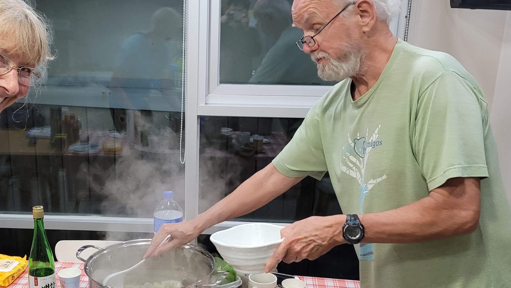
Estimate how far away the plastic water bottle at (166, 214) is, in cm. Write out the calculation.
Endpoints: (172, 191), (156, 232)
Actual size ≈ 21.8 cm
Size in pixels = √((172 − 156)² + (232 − 191)²) = 44 px
Focal length ≈ 500 px
Distance = focal length × actual size / size in pixels = 500 × 21.8 / 44 = 247.7 cm
